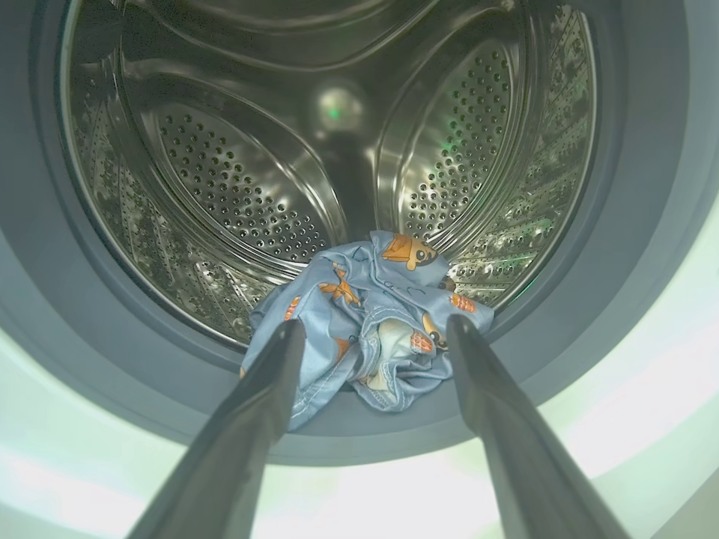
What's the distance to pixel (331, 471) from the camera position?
21.4 centimetres
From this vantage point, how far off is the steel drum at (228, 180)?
50.7 centimetres
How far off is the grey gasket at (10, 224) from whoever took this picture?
14.9 centimetres
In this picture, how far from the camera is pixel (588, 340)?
20.3 centimetres
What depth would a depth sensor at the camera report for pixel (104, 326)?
18.7 centimetres
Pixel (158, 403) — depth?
19.0 centimetres
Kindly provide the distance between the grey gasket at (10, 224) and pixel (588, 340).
28.1 centimetres
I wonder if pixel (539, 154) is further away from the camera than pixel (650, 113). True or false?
True
